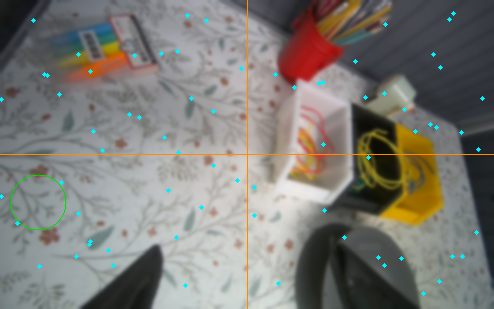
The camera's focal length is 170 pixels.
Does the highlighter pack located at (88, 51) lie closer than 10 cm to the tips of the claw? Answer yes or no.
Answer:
No
